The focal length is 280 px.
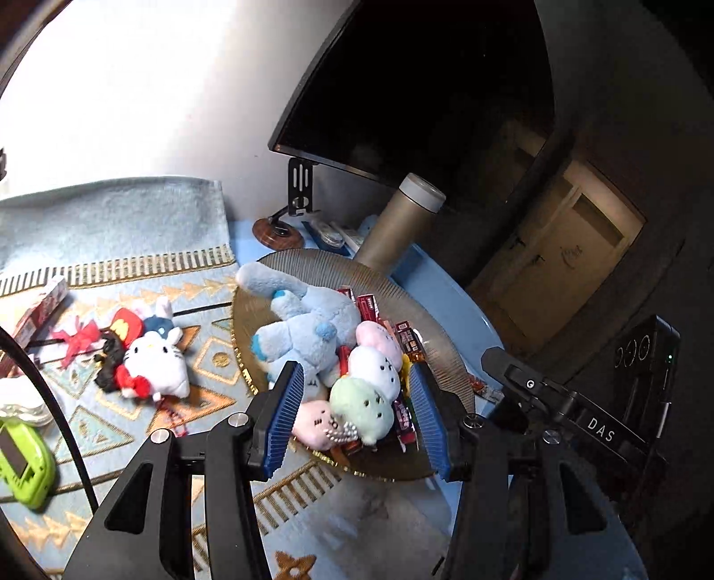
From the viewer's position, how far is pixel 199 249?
304 mm

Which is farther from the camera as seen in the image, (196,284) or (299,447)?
(196,284)

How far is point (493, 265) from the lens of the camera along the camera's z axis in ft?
5.499

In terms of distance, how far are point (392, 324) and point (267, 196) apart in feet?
0.932

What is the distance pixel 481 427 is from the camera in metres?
0.071

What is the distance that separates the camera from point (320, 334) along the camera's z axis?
193mm

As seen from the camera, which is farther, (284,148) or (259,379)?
(284,148)

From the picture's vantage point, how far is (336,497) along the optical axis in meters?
0.189

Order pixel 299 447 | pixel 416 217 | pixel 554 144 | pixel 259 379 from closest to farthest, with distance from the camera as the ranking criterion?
pixel 259 379, pixel 299 447, pixel 416 217, pixel 554 144

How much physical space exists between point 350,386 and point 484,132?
556 mm

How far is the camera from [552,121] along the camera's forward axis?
58.9cm

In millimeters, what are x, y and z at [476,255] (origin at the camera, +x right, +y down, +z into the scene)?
(752, -255, 1551)

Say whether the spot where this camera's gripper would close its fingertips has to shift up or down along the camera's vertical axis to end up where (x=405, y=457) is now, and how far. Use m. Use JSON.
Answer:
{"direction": "down", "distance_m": 0.100}

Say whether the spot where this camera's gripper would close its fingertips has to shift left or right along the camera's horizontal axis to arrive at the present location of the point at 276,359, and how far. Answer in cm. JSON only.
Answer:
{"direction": "left", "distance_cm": 5.2}

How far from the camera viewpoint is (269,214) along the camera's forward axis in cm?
44.2

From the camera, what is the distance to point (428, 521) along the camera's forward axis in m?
0.200

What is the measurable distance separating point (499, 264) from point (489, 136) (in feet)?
4.671

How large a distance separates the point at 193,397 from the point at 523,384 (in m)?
0.248

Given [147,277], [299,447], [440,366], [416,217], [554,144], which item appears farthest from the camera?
[554,144]

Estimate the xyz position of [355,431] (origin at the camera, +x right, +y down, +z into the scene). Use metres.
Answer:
(0.001, 0.087, 0.163)

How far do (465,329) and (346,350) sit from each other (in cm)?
32.2

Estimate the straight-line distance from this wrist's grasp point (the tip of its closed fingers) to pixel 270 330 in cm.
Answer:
8.1

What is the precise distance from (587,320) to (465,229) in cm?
146.3

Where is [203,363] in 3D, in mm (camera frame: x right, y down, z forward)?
(-138, 61, 220)

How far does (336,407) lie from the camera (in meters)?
0.167

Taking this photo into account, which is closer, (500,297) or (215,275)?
(215,275)

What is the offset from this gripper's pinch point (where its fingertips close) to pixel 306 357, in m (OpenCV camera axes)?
(-0.033, 0.007, 0.056)
